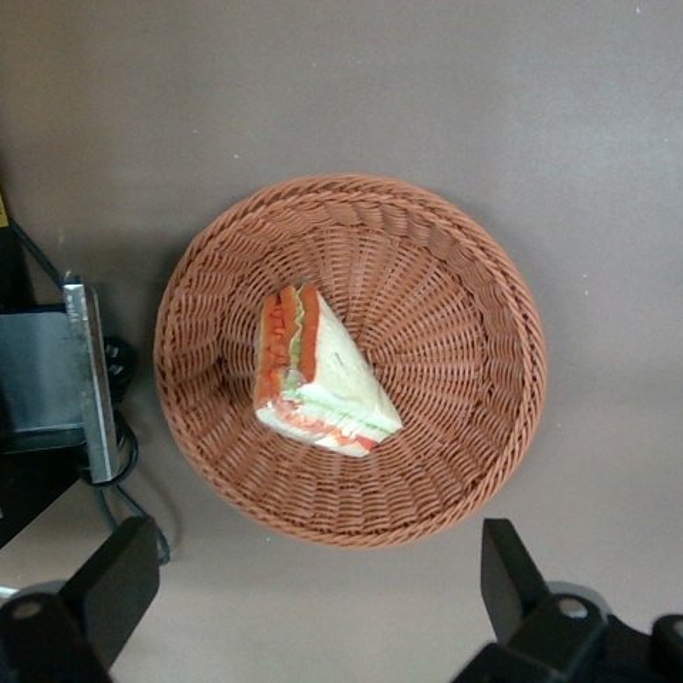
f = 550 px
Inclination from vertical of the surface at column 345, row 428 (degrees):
37
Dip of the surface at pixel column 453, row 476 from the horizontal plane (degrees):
57
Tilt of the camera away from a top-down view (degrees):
18
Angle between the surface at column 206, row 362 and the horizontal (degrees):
63
